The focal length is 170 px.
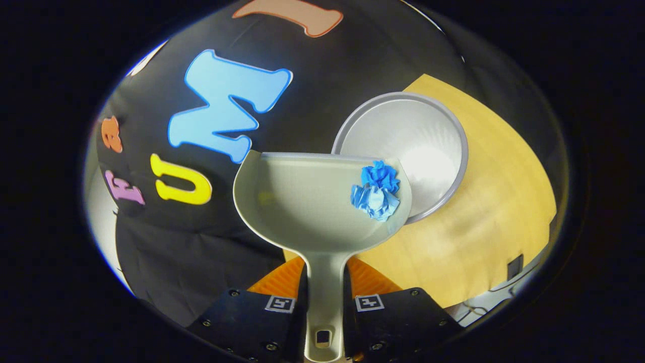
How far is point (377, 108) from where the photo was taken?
0.860 ft

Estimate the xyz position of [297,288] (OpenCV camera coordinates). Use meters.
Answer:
(-0.013, 0.064, 0.088)

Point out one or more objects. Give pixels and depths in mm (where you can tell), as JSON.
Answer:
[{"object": "dustpan", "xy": [312, 201], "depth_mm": 171}, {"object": "crumpled blue paper wad", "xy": [377, 191], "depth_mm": 164}, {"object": "garbage bin", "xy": [403, 146]}]

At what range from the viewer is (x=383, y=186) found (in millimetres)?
168

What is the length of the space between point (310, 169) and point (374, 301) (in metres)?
0.16

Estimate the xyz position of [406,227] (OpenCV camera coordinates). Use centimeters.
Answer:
(23.6, 9.1, 39.4)

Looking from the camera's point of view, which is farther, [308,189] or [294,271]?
[308,189]

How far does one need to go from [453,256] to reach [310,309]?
0.40 m

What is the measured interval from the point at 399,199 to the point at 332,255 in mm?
97

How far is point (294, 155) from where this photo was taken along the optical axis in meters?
0.19

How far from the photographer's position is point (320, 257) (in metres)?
0.12

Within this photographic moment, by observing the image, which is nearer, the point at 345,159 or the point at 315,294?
the point at 315,294

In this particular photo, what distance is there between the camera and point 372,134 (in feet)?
0.94

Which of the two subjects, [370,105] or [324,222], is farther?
[370,105]

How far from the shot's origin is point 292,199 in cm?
17.1

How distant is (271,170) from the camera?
0.18 meters

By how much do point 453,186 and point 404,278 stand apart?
0.34 meters

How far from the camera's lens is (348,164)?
191 mm
